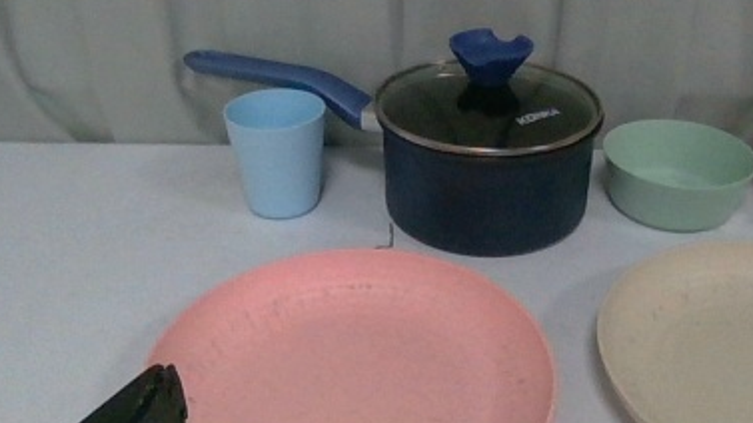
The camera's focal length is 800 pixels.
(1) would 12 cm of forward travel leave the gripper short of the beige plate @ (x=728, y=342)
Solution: Yes
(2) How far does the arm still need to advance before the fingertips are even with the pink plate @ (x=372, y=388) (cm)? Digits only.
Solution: 26.8
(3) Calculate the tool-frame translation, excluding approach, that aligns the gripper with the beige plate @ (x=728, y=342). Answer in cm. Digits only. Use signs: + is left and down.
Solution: (-18.2, 24.8)
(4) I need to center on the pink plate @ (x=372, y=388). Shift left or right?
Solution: left
